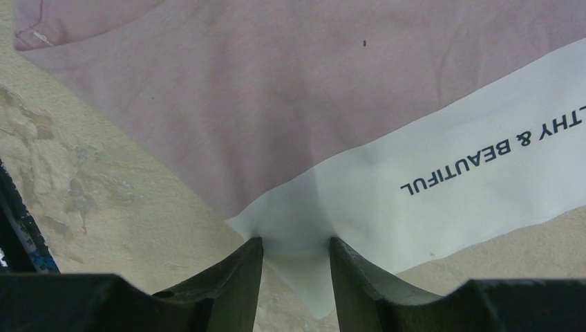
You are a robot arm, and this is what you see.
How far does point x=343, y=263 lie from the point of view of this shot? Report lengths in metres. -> It's about 0.107 m away.
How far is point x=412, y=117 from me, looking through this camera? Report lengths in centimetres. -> It's about 12.8 cm away.
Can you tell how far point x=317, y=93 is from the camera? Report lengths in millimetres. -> I'd estimate 125 mm.
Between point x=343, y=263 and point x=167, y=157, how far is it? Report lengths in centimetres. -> About 9.1 cm apart.
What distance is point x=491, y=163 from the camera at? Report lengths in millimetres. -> Approximately 135 mm.
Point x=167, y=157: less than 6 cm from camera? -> no
